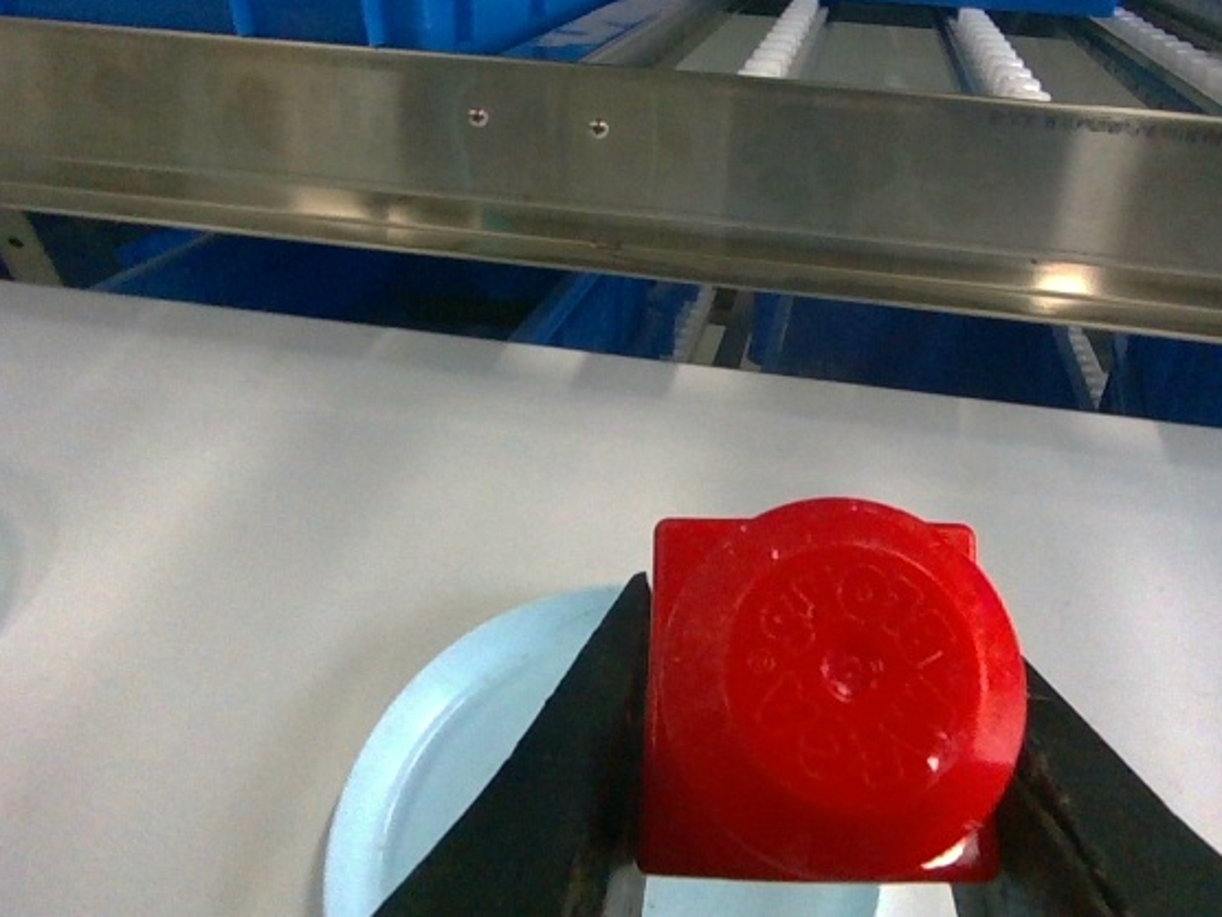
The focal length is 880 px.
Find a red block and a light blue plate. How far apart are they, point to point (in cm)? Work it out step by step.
Red block: pixel (838, 691), depth ≈ 6.6 cm
Light blue plate: pixel (458, 720), depth ≈ 33.5 cm
Offset across the image ≈ 14.4 cm
Depth offset = 33.5 − 6.6 = 26.9 cm
Total distance = √(offset across the image² + depth offset²) = √(14.4² + 26.9²) = 30.5 cm
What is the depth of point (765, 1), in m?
0.85
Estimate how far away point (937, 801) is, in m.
0.06
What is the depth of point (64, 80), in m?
0.42
